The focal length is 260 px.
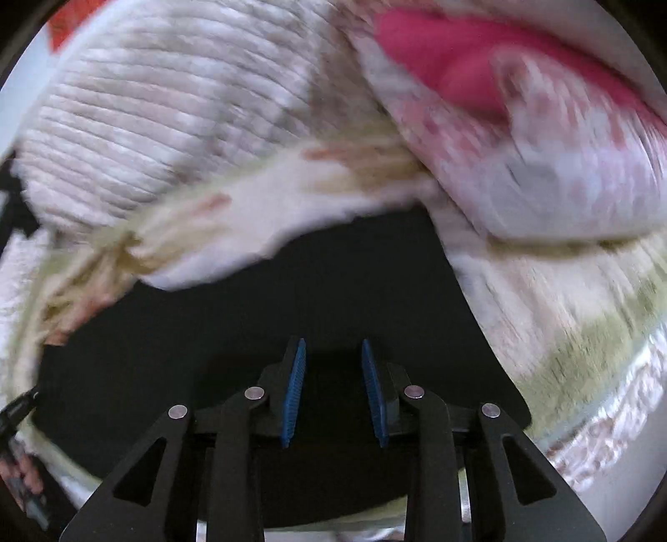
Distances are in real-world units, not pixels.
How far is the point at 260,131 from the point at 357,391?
1.424 feet

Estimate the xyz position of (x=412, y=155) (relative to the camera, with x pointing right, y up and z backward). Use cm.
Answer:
(10.3, 15.9, -29.1)

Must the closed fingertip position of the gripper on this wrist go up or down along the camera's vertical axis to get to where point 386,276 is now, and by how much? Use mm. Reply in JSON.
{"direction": "up", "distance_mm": 38}

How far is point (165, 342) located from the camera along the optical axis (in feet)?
0.582

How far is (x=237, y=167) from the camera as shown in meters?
0.390

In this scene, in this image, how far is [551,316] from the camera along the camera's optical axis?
0.119 meters

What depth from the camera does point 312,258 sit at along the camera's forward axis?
6.39 inches

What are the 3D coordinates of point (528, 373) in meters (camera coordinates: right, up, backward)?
(0.116, -0.055, -0.111)

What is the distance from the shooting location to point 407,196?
0.237 meters

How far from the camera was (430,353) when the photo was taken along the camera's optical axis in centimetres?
11.4

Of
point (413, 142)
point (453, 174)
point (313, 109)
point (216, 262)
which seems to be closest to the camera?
point (453, 174)

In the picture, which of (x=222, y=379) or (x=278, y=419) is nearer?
(x=278, y=419)

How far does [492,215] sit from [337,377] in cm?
15.9

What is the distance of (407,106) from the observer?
287 millimetres

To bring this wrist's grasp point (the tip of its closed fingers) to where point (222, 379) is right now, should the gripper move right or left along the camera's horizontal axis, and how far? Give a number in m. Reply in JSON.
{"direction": "left", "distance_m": 0.070}

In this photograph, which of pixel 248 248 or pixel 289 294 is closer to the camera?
pixel 289 294

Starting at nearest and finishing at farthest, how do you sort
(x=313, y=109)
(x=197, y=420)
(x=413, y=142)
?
(x=197, y=420) < (x=413, y=142) < (x=313, y=109)

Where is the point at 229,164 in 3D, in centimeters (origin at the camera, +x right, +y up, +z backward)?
(-18.8, 21.1, -41.3)

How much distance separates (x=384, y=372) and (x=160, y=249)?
0.325m

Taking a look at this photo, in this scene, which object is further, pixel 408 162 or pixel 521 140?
pixel 408 162

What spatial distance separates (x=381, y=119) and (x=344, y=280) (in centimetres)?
36.8

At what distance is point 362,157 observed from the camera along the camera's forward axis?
0.301m

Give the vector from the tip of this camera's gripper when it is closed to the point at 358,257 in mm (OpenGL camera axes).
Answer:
(15, 50, -21)

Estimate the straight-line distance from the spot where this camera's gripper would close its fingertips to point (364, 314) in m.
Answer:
0.024

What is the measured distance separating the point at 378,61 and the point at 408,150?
0.162 m

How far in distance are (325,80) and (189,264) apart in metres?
0.355

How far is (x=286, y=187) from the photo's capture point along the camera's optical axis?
27.5cm
